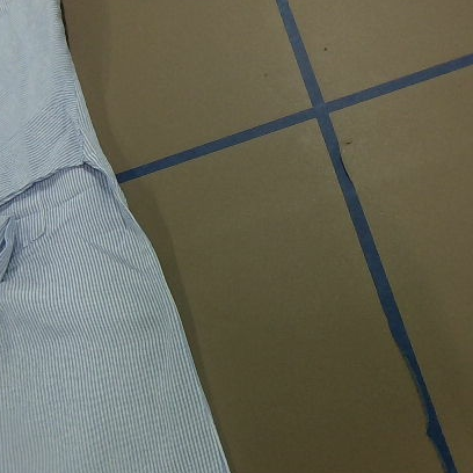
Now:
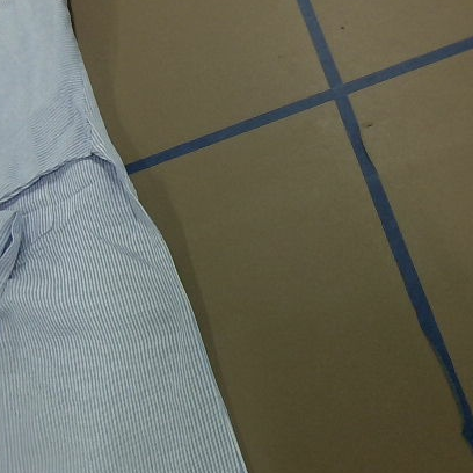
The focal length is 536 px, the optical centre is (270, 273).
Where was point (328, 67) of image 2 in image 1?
[311, 87]
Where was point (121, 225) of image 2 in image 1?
[111, 232]
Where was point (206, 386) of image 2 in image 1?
[191, 386]
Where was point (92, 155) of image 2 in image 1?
[84, 164]
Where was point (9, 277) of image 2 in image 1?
[2, 280]
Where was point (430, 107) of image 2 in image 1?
[405, 127]
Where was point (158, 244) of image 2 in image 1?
[146, 251]
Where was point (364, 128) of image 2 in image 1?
[343, 145]
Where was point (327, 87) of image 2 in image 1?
[309, 105]
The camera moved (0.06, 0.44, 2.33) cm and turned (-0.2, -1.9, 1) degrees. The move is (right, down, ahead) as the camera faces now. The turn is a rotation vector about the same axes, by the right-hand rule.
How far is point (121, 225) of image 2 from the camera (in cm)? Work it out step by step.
Match in image 1: (111, 232)
Lens distortion: small
Without the rotation = (111, 232) rotated by (0.2, 1.9, -1) degrees = (129, 233)
Shift in x = 129 − 121 = 8 px, too small to triangulate
Depth by eye ≈ 40.5 cm
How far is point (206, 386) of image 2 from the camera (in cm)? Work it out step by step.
Match in image 1: (191, 386)
Lens distortion: small
Without the rotation = (191, 386) rotated by (0.2, 1.9, -1) degrees = (211, 385)
Shift in x = 211 − 206 = 5 px, too small to triangulate
Depth by eye ≈ 34.4 cm
